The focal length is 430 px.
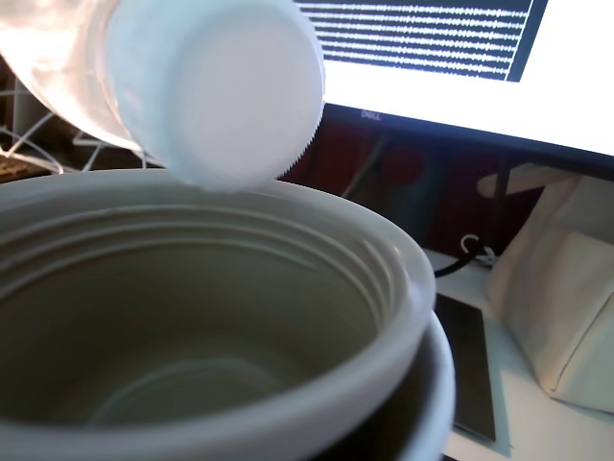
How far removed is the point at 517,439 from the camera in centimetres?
19.7

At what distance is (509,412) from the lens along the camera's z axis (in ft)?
0.727

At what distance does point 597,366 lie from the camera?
22.3 centimetres

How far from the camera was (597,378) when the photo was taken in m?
0.223

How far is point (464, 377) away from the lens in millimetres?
255

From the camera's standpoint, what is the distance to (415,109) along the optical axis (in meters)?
0.224

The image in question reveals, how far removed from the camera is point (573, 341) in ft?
0.769
